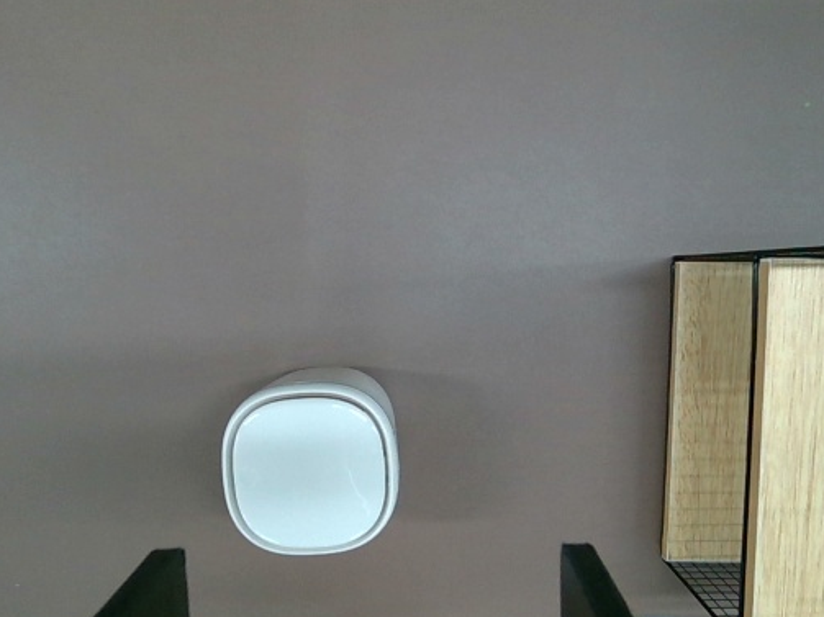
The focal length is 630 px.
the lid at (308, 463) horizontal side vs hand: Left.
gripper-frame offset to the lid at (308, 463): 7.6 cm to the left, 9.2 cm down and 31.0 cm forward.
